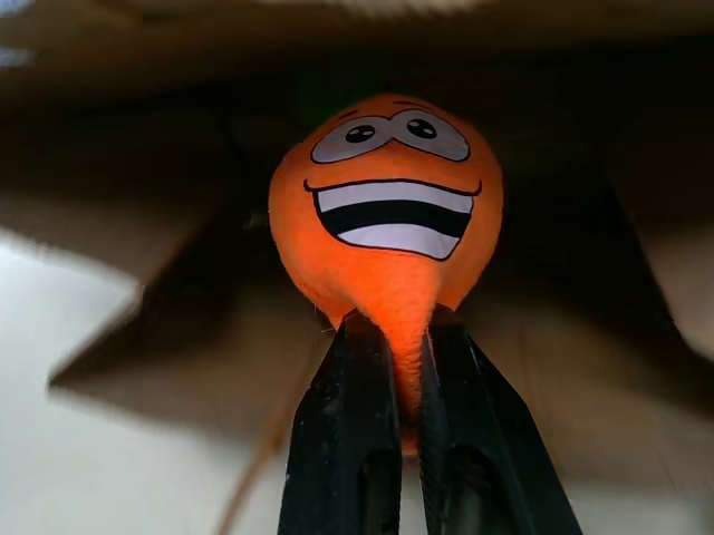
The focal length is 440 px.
range to point 308,226 (millimeters): 97
dist point 482,367 to point 432,338 (millimeters): 10
farther target (point 484,388, point 383,214): point 383,214
